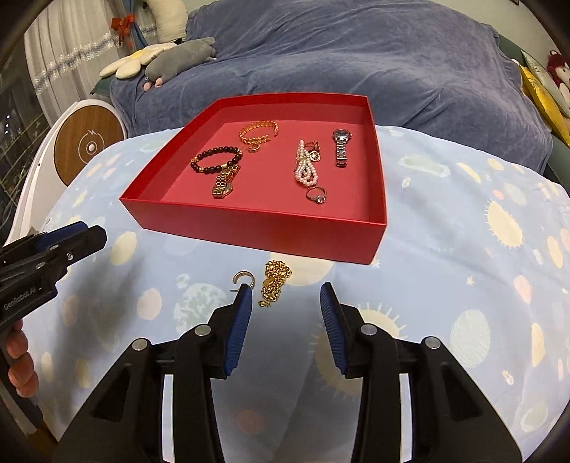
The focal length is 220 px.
### 480 millimeters — is the gold watch seen at column 224, row 183 closer than that to the camera? Format: JSON
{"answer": true}

### i need the depth for point column 153, row 166
[millimeters] Format: JSON
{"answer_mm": 213}

### The silver watch seen at column 341, row 148 is how far from the camera (millimeters)? Format: JSON
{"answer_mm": 239}

### how far away is the red box seen at column 257, row 228 from the camera in this shot
[millimeters] Format: JSON
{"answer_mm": 155}

### is the camera less than 400 millimeters away from point column 284, row 173
Format: JSON
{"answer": true}

